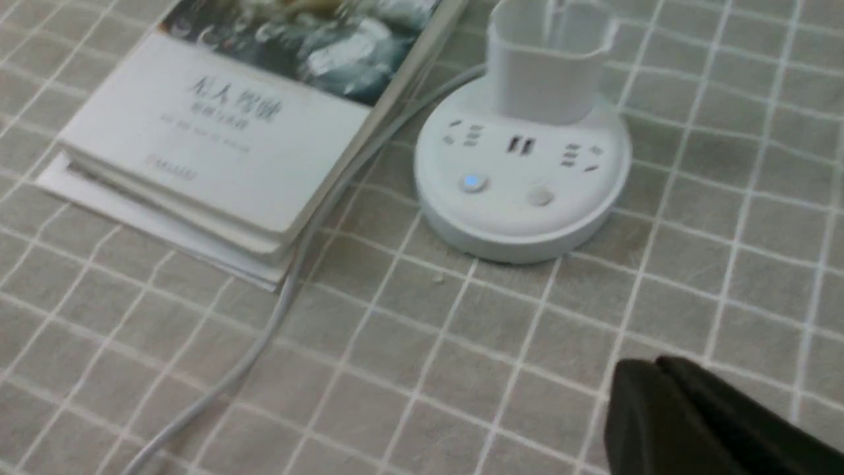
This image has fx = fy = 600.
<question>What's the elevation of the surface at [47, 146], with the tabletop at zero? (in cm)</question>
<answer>Its height is 0.0cm.</answer>
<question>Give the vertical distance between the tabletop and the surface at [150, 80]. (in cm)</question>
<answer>Its height is 3.8cm.</answer>
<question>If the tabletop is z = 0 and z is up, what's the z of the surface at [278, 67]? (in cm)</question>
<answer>Its height is 3.9cm.</answer>
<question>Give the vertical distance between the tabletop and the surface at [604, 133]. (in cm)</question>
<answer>It's 3.2cm up.</answer>
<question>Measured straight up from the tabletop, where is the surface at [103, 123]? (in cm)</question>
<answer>Its height is 3.7cm.</answer>
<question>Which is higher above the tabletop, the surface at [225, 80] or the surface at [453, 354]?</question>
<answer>The surface at [225, 80] is higher.</answer>
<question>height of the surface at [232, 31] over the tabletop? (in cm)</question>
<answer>Its height is 3.9cm.</answer>
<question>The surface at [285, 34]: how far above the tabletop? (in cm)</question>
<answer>Its height is 3.9cm.</answer>
